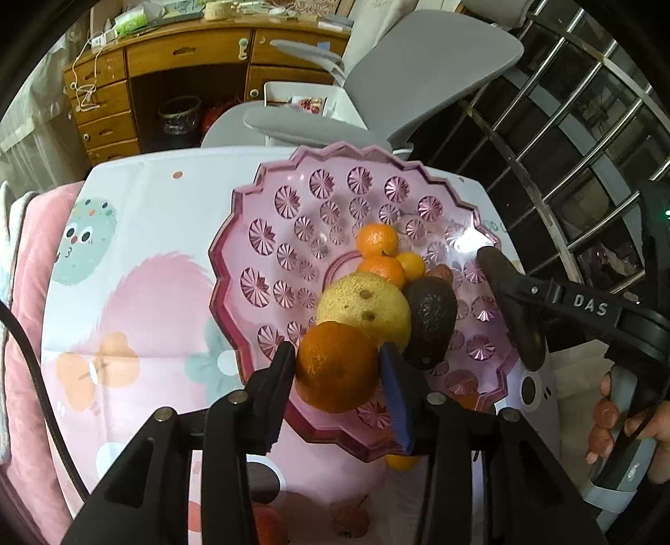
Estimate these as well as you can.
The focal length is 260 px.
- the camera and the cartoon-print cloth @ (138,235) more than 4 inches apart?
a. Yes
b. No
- a.
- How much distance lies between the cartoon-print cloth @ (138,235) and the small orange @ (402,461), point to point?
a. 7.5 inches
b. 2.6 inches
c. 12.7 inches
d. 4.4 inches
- c.
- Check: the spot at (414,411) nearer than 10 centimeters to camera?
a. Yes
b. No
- a.
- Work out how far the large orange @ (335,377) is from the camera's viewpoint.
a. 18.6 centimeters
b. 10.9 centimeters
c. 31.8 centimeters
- b.
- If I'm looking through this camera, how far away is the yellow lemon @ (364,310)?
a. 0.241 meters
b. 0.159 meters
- b.
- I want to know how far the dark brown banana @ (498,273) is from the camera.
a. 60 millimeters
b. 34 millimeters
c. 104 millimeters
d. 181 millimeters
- d.
